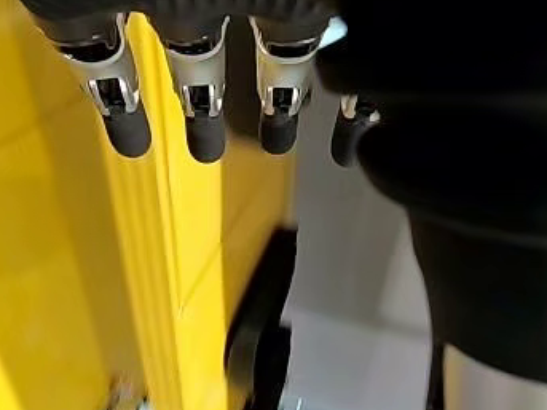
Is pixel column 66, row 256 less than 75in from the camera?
yes
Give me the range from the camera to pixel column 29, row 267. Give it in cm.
Pixel column 29, row 267 sits about 73.6cm away.
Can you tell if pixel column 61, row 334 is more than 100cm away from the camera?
no
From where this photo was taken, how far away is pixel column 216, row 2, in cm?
Pixel column 216, row 2 sits about 9.0cm away.
